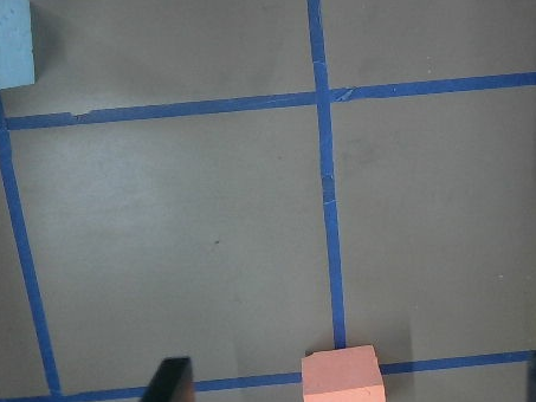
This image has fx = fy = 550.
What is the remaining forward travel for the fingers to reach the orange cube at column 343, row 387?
0.241 m
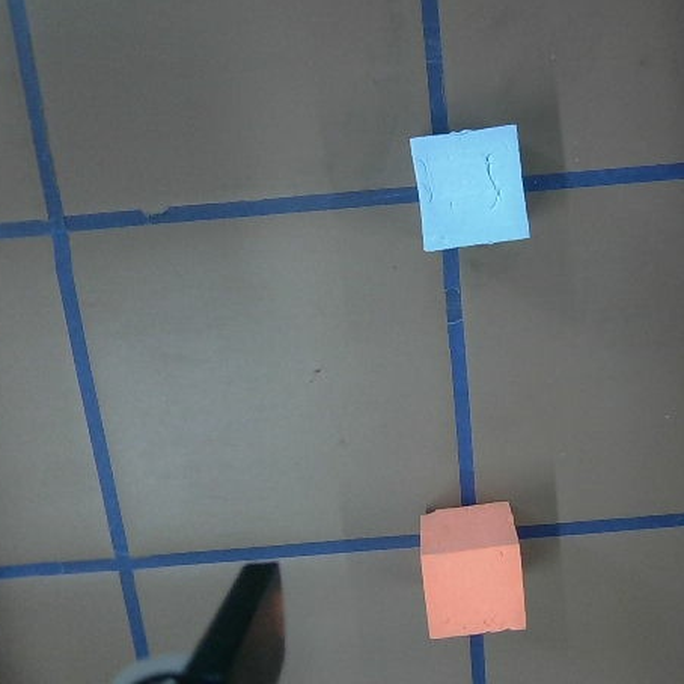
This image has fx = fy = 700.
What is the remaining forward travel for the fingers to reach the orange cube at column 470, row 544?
0.263 m
